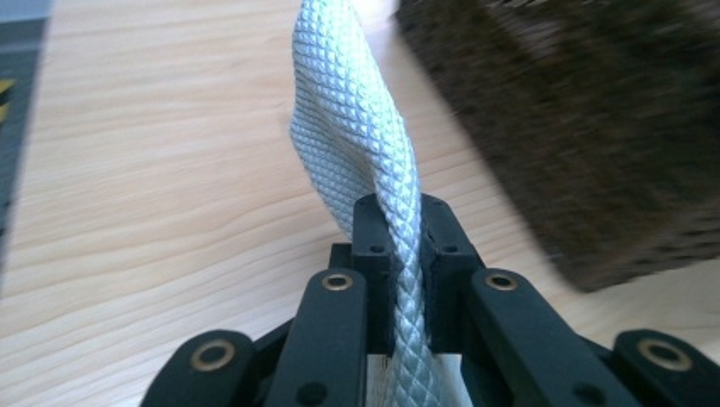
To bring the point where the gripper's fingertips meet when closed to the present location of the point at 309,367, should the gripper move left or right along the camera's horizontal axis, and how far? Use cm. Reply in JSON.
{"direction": "left", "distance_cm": 1.7}

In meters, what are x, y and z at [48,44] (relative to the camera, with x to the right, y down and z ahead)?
(-0.234, -0.119, 0.275)

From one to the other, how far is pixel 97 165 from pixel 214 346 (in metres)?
0.203

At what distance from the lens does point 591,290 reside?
0.183 m

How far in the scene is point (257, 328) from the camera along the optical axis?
16.4 centimetres

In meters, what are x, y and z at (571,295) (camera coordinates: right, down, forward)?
(0.105, 0.046, 0.183)

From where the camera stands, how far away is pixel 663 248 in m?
0.158

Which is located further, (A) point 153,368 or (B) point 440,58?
(B) point 440,58

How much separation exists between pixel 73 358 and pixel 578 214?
23.1 centimetres

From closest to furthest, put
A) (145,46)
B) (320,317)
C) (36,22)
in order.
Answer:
(320,317) → (145,46) → (36,22)

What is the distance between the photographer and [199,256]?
18.2 centimetres

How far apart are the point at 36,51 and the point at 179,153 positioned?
4.924ft

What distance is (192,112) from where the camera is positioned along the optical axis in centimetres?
24.1

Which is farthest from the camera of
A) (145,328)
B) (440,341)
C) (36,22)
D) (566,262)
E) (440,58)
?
(36,22)

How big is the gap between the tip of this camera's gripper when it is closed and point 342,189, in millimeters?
30

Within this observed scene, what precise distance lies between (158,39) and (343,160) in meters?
0.251

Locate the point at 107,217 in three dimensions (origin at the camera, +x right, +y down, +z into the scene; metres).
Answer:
(-0.132, 0.007, 0.191)

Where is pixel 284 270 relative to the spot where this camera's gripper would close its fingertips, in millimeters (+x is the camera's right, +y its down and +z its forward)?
(-47, 25, 67)

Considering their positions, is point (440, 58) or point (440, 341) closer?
point (440, 341)

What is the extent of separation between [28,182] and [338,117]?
0.204m

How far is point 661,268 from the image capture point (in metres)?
0.181

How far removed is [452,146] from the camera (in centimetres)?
23.8

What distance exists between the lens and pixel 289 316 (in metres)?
0.168

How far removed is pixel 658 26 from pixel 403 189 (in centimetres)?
11.5

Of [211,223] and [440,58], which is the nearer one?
[211,223]

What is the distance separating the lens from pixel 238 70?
10.65 inches

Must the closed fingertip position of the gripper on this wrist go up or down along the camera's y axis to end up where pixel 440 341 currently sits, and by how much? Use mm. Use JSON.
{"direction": "down", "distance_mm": 24}
